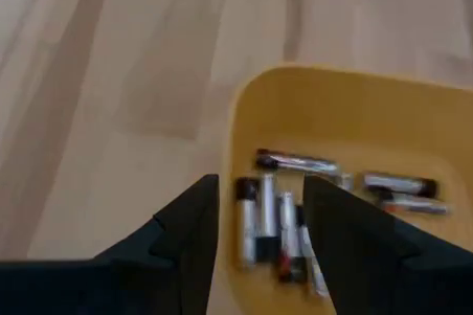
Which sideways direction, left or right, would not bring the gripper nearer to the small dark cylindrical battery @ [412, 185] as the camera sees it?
left
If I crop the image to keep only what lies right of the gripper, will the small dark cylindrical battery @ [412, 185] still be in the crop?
yes
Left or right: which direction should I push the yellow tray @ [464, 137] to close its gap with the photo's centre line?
left
